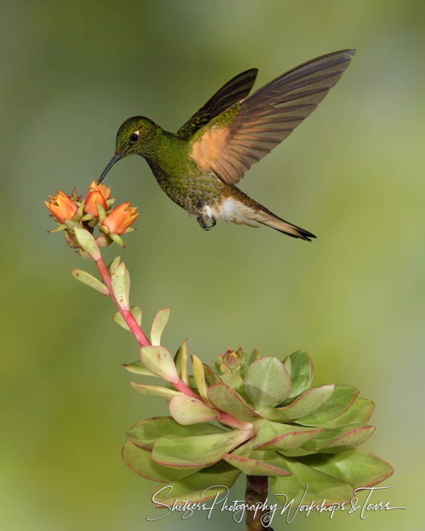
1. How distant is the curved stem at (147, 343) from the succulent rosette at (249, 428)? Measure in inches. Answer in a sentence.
The curved stem at (147, 343) lies at a distance from the succulent rosette at (249, 428) of about 1.8 inches.
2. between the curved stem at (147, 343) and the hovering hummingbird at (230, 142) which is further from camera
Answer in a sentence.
Of the curved stem at (147, 343) and the hovering hummingbird at (230, 142), the more distant from the viewpoint is the hovering hummingbird.
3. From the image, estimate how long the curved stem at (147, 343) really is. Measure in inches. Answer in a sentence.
Judging from the image, the curved stem at (147, 343) is about 3.0 inches long.
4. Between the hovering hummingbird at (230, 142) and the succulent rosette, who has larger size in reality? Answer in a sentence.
Of the hovering hummingbird at (230, 142) and the succulent rosette, the one you would call bigger is the hovering hummingbird.
